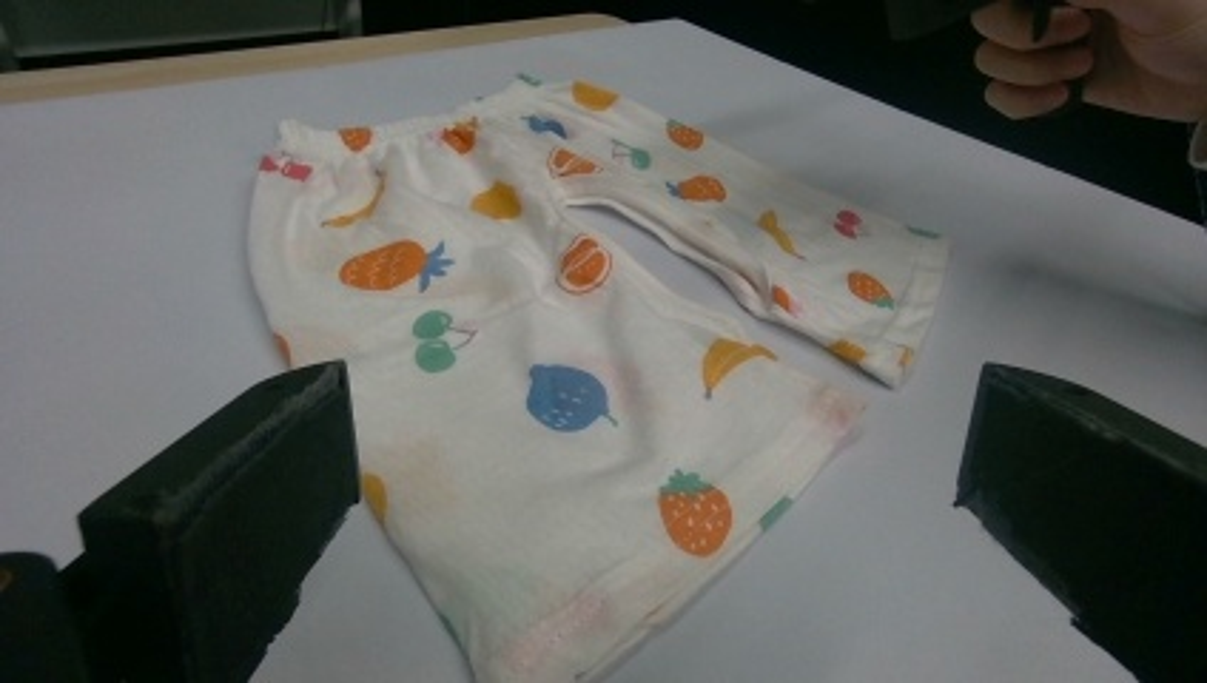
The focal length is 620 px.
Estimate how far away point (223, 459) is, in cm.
6.0
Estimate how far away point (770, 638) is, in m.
0.165
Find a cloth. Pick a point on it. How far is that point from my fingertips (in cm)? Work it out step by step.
Where the fingertips would meet: pixel (656, 382), depth ≈ 11.4 cm
Cloth: pixel (596, 439), depth ≈ 20.2 cm
Ahead = object depth − fingertip depth = 20.2 − 11.4 = 8.8 cm
Right of the fingertips ≈ -1.2 cm
Down from the fingertips ≈ 2.4 cm
Total distance = √(ahead² + right² + down²) = √(8.8² + (-1.2)² + 2.4²) = 9.2 cm
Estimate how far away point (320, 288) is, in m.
0.234
